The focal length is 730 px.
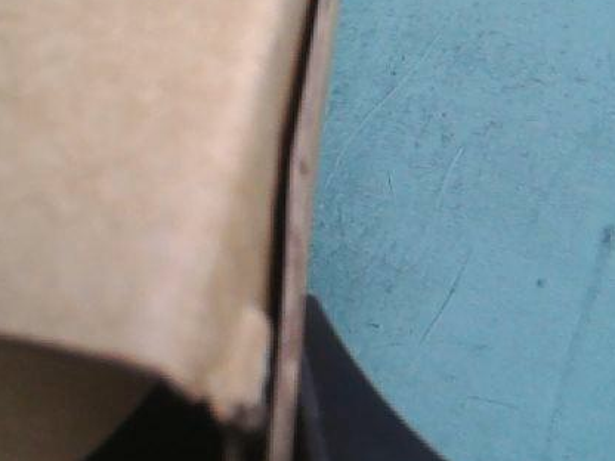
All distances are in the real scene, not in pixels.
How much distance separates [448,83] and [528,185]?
0.060 metres

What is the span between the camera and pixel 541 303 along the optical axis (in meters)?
0.326

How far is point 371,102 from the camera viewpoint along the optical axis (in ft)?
1.135

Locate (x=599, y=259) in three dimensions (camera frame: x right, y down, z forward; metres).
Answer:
(0.126, 0.012, 0.331)

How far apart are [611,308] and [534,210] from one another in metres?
0.050

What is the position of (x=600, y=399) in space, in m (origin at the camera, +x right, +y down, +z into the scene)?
(0.118, 0.068, 0.317)

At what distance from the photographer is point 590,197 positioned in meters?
0.338

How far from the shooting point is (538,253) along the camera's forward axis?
1.087 ft

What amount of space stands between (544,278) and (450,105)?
0.290 ft

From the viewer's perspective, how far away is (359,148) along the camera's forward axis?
13.40 inches

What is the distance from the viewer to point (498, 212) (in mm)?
335

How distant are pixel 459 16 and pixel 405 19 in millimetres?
26

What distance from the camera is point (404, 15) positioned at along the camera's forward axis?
1.177 ft

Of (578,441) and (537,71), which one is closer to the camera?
(578,441)

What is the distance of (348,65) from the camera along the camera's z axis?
1.150 feet

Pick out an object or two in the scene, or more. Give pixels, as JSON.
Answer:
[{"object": "box", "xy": [34, 61]}]
